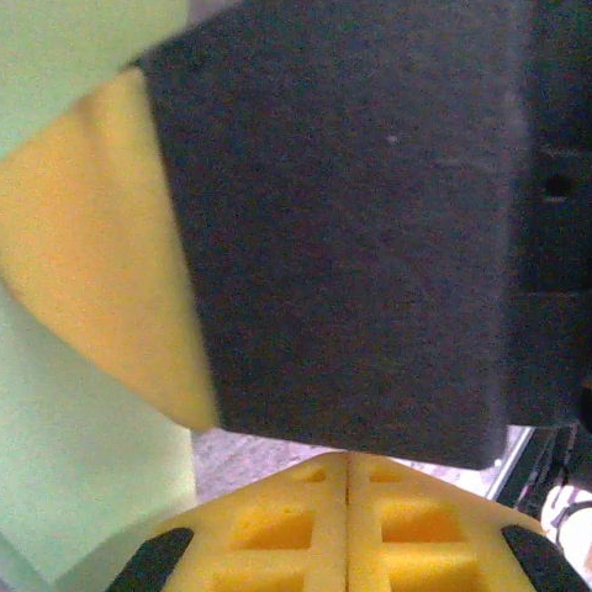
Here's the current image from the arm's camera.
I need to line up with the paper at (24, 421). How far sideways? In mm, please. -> left: 49
